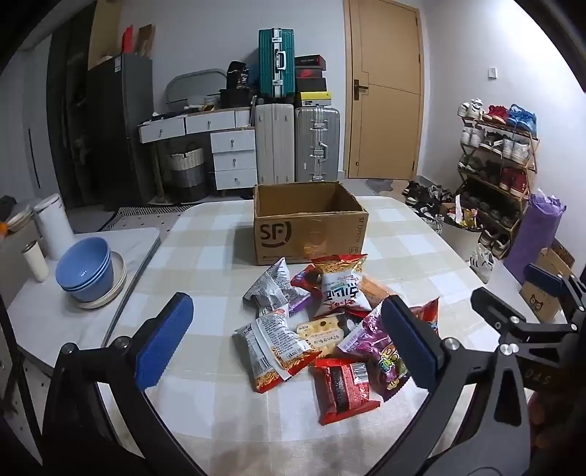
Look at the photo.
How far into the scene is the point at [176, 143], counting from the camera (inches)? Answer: 83.3 in
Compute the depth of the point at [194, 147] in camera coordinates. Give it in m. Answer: 2.179 m
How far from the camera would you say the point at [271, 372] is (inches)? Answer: 9.8 in
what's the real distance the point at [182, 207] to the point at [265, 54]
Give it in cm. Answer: 179.5 cm
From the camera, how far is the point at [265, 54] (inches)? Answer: 66.5 in
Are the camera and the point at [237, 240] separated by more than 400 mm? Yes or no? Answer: yes
